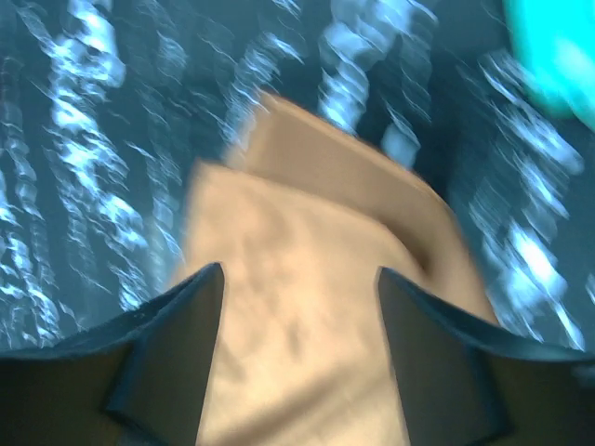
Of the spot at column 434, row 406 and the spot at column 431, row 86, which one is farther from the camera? The spot at column 431, row 86.
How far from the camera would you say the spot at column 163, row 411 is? Around 0.086 meters.
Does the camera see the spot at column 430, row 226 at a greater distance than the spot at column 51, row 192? No.
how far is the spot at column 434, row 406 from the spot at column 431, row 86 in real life Around 0.209 meters.
